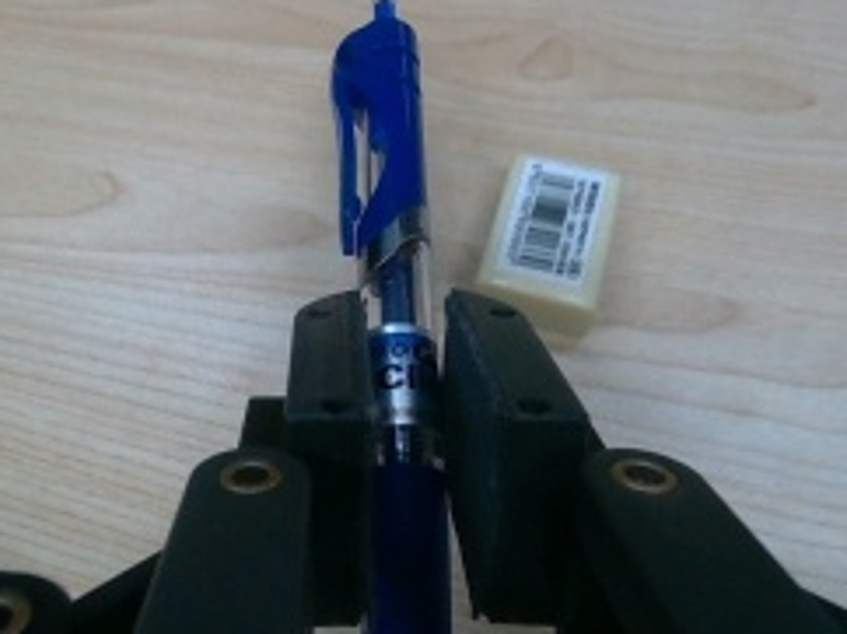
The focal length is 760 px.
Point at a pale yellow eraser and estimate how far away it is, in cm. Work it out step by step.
Location: (544, 264)
Opposite edges: (492, 228), (608, 257)
Size in pixels = √((608 - 492)² + (257 - 228)²) = 120 px
True size ≈ 2.2 cm
Distance = focal length × true size / size in pixels = 760 × 2.2 / 120 = 13.9 cm
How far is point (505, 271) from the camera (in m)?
0.142
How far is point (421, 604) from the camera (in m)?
0.085
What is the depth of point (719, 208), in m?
0.158
